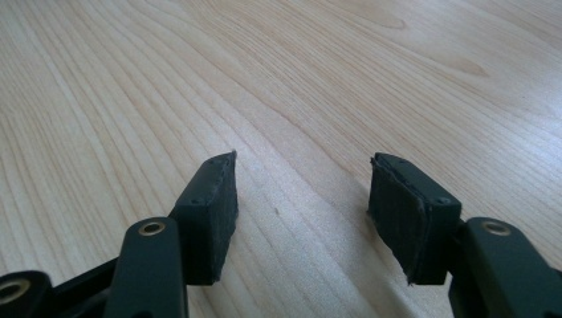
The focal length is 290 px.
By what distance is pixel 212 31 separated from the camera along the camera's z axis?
164mm

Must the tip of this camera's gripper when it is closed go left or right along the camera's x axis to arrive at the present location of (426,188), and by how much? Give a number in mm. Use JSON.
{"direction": "right", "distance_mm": 26}

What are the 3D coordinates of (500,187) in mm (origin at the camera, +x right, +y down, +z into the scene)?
(87, 12, 114)

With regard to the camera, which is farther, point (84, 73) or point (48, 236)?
point (84, 73)

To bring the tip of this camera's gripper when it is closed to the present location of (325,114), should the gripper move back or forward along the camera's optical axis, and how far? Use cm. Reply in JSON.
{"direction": "forward", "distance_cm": 2.0}

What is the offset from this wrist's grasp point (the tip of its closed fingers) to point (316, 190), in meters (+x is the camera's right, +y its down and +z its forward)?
(0.005, 0.006, 0.001)

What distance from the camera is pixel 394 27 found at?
0.166m

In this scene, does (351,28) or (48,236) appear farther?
(351,28)

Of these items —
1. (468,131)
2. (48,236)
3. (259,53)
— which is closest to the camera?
(48,236)

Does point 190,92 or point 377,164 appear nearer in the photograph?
point 377,164

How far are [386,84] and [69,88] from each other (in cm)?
15.7

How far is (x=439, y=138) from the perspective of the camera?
0.126 metres

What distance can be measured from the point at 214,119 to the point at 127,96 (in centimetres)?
4.6

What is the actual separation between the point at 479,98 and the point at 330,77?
0.072 meters

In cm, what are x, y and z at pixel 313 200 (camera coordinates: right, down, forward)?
(1.3, 1.6, 11.1)

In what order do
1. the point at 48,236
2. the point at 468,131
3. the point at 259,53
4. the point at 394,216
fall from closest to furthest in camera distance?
1. the point at 394,216
2. the point at 48,236
3. the point at 468,131
4. the point at 259,53

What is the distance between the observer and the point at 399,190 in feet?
0.245

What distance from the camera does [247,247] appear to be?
4.00 inches

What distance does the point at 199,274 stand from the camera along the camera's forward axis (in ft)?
0.223

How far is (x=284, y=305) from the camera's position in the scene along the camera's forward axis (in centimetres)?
9.2

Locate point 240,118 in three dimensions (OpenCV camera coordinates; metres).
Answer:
(-0.018, -0.018, 0.131)

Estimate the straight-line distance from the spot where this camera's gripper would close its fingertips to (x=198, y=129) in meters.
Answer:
0.052

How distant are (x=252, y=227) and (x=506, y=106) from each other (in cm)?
13.1

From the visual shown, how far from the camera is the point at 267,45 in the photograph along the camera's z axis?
0.158 m

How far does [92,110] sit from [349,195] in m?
0.122

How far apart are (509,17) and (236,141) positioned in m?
0.180

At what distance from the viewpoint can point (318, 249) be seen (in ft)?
0.332
